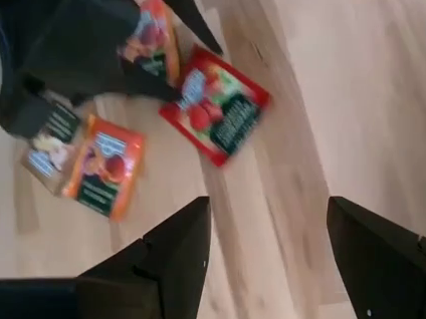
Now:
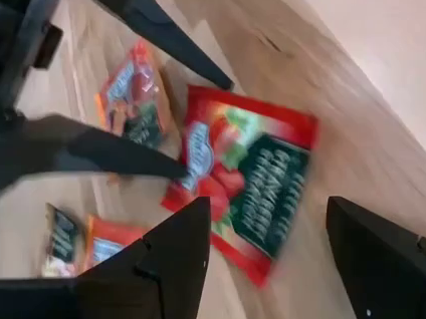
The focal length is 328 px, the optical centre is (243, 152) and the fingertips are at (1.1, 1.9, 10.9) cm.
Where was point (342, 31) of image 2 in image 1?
[299, 66]
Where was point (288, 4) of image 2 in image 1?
[274, 32]
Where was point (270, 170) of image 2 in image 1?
[239, 113]
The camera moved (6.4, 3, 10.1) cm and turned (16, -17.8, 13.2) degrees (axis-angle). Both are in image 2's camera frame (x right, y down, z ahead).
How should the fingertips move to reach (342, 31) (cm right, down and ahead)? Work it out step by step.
Match in image 1: (299, 66)
Lens distortion: small
Without the rotation = (299, 66) rotated by (-16, 17.8, -13.2) degrees = (396, 132)
Disparity in y = 132 − 31 = 101 px
Pixels from centre = 132 − 152 = -20 px
Depth = (focal length × move down − pixels from centre × move ahead) ÷ disparity = (328 × 3 − (-20) × 10.1) ÷ 101 = (984 − (-202)) ÷ 101 = 1186 ÷ 101 = 11.7 cm
Right of the camera = (x − centre x) × depth ÷ focal length = (342 − 243) × 11.7 ÷ 328 = 3.5 cm
Down from the camera = (y − centre y) × depth ÷ focal length = (31 − 152) × 11.7 ÷ 328 = -4.3 cm
From the fingertips = (right, down, depth) − fingertips = (3.5, -4.3, 11.7) − (1.1, 1.9, 10.9) = (2.4, -6.2, 0.8) cm
Between the fingers? no
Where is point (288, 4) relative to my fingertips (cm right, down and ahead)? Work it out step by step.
Match in image 1: (274, 32)
Lens distortion: small
Without the rotation = (274, 32) rotated by (-16, 17.8, -13.2) degrees = (359, 108)
Disparity in y = 108 − 4 = 104 px
Pixels from centre = 108 − 152 = -44 px
Depth = (focal length × move down − pixels from centre × move ahead) ÷ disparity = (328 × 3 − (-44) × 10.1) ÷ 104 = (984 − (-444.4)) ÷ 104 = 1428.4 ÷ 104 = 13.7 cm
Right of the camera = (x − centre x) × depth ÷ focal length = (288 − 243) × 13.7 ÷ 328 = 1.9 cm
Down from the camera = (y − centre y) × depth ÷ focal length = (4 − 152) × 13.7 ÷ 328 = -6.2 cm
From the fingertips = (right, down, depth) − fingertips = (1.9, -6.2, 13.7) − (1.1, 1.9, 10.9) = (0.8, -8.1, 2.8) cm
Between the fingers? no
